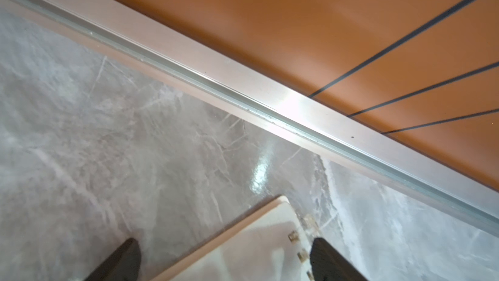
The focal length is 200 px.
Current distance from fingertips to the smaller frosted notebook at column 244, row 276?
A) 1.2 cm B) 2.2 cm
B
